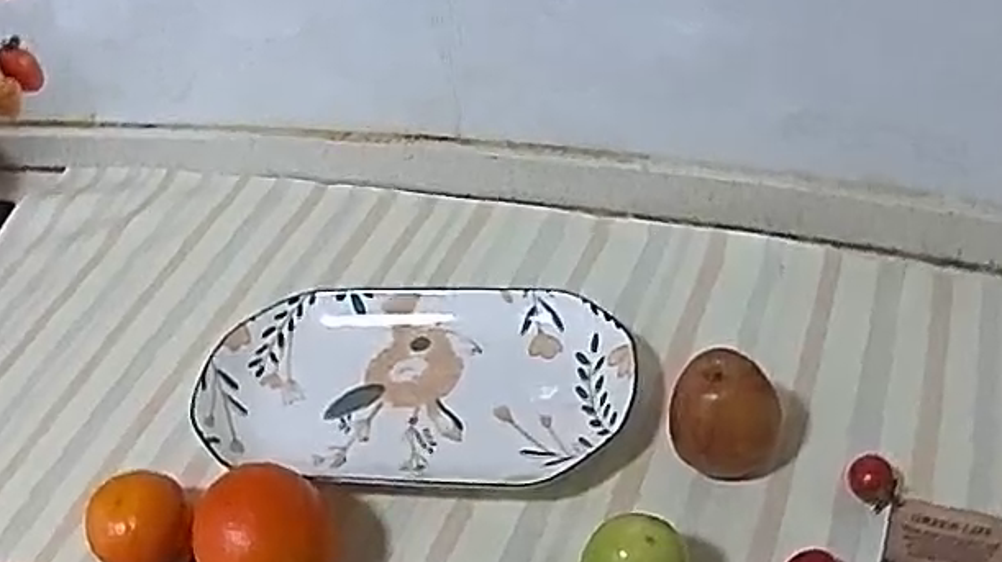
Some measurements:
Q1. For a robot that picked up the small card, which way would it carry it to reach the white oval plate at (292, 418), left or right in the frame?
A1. Left.

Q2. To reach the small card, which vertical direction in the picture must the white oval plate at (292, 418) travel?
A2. Down.

